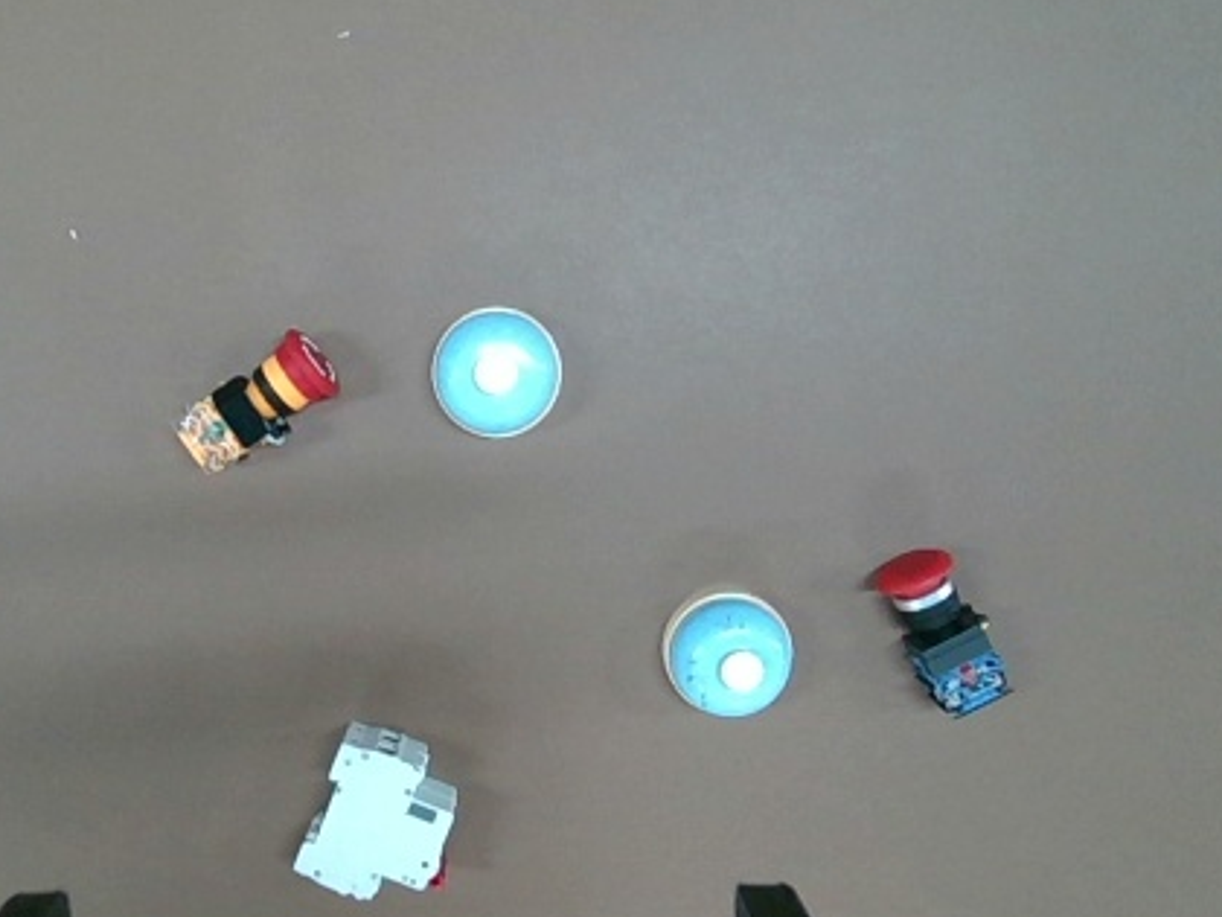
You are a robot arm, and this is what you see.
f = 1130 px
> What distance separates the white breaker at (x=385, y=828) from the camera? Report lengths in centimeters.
The camera is 56.0 cm from the white breaker at (x=385, y=828).
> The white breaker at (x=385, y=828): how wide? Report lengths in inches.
I'd put it at 2.3 in.
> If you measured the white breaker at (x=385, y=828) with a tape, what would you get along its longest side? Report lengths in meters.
Looks like 0.083 m.
